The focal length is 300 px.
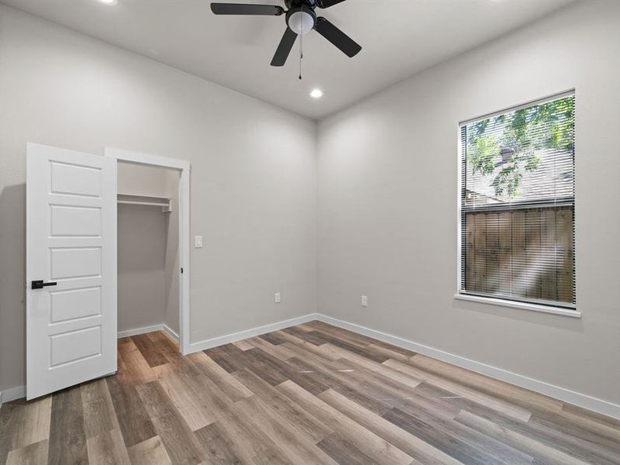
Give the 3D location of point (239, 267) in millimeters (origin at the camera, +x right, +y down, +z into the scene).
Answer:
(-905, 450, 3845)

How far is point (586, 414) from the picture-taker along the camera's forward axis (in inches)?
86.8

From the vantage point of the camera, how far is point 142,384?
2696mm

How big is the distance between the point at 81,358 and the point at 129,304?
4.70ft

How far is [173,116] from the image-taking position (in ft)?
11.0

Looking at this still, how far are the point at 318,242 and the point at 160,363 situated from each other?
2605mm

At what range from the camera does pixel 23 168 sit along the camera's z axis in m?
2.51

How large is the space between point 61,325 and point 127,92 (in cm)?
226

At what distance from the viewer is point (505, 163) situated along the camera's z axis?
279 centimetres

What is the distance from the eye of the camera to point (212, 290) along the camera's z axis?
3597 mm

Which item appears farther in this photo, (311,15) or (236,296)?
(236,296)

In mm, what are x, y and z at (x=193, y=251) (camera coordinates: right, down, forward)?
(-1335, 217, 3450)

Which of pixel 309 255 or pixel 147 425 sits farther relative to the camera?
pixel 309 255

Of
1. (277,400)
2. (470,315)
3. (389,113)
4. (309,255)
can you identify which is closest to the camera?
(277,400)

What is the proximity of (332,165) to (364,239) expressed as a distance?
49.4 inches

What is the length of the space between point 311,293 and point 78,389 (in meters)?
2.90

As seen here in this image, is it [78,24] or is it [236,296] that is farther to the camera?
[236,296]

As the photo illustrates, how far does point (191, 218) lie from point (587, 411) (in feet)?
12.9

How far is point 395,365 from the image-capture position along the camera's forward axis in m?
3.06

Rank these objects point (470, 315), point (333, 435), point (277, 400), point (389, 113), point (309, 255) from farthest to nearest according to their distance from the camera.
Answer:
1. point (309, 255)
2. point (389, 113)
3. point (470, 315)
4. point (277, 400)
5. point (333, 435)

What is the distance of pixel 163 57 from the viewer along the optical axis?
3.16 m

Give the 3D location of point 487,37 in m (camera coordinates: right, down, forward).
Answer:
(1.64, -1.80, 2.76)

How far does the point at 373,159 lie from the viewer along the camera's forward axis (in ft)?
12.7
